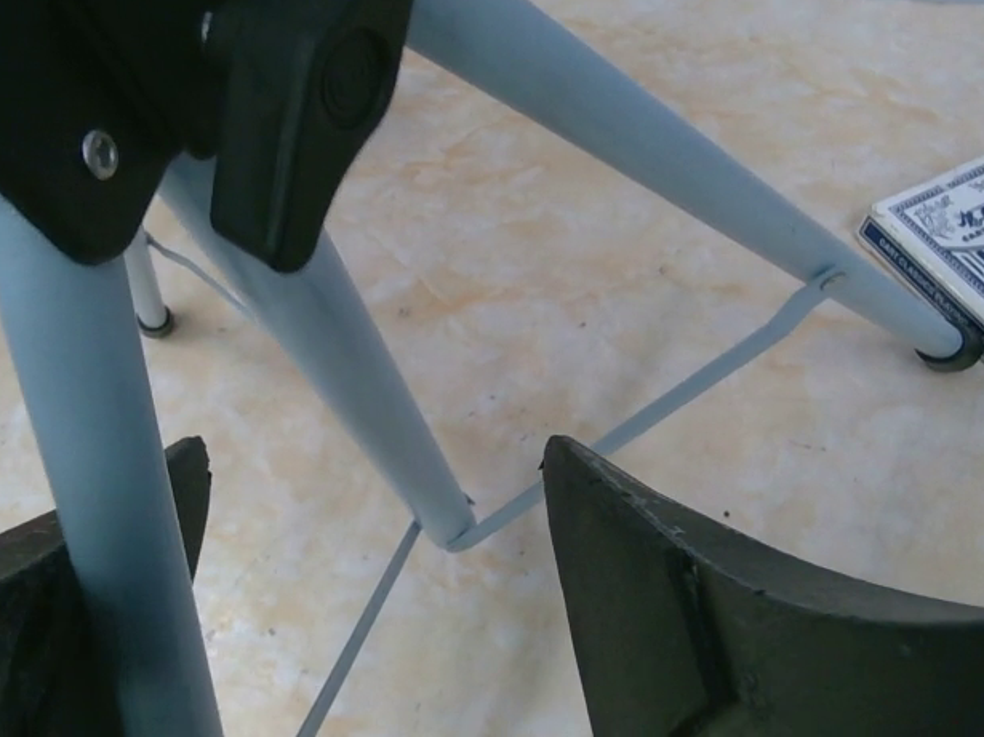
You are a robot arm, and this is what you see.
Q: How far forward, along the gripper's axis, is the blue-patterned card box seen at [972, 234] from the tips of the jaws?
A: approx. 14 cm
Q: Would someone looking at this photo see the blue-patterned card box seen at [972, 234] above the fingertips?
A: yes
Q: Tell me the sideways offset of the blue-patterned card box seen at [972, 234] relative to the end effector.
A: right 24 cm
